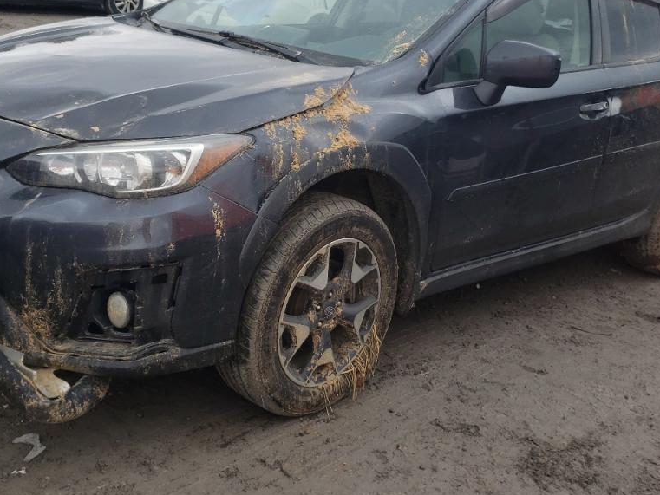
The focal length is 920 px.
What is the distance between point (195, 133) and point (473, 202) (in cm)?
140

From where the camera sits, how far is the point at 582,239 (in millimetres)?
4666

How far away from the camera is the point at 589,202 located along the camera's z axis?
4551mm

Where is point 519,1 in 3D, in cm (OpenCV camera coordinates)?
(83, -108, 405)

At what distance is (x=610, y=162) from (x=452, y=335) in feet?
3.81

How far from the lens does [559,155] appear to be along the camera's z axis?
421 centimetres

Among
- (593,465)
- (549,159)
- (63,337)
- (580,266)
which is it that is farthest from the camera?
(580,266)

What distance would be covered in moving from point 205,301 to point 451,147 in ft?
4.20

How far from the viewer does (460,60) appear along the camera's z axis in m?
3.78

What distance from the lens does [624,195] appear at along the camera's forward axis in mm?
4788

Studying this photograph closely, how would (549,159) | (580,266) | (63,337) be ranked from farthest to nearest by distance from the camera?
1. (580,266)
2. (549,159)
3. (63,337)

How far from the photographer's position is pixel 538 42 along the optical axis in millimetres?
4190

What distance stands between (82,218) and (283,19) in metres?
1.74

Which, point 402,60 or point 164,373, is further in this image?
point 402,60

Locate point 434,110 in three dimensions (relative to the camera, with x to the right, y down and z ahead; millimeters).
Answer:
(410, -537, 3616)

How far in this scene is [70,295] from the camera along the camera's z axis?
2.77 metres

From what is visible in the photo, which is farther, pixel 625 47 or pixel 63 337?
pixel 625 47

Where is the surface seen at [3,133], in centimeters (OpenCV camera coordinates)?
(-104, -36, 290)

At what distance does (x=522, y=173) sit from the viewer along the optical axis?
404cm

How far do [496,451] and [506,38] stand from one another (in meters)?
1.74

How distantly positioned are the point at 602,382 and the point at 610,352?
1.24 ft

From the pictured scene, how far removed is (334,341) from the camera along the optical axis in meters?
3.60

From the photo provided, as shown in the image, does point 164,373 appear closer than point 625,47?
Yes
